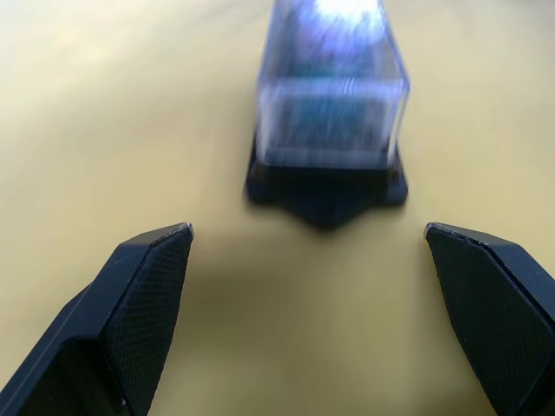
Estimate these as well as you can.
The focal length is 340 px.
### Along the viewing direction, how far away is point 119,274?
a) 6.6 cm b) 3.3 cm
a

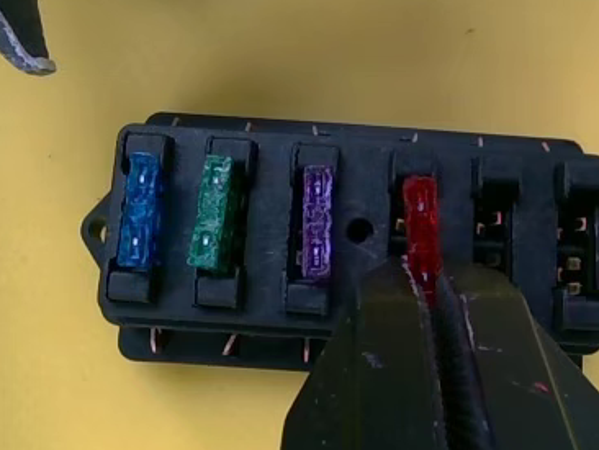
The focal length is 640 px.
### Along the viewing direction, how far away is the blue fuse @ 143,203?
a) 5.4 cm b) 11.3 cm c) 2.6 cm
b

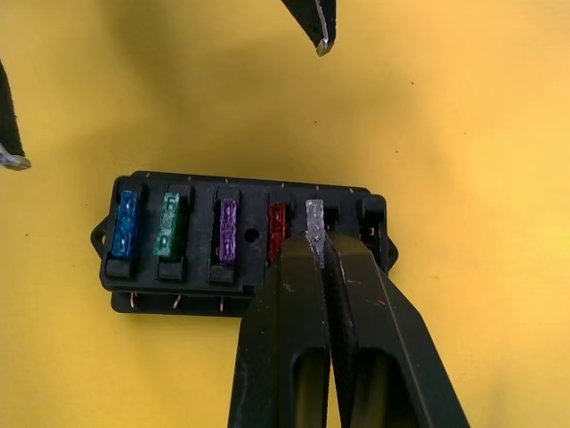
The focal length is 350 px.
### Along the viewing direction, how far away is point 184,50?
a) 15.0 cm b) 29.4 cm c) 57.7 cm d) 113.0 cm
a

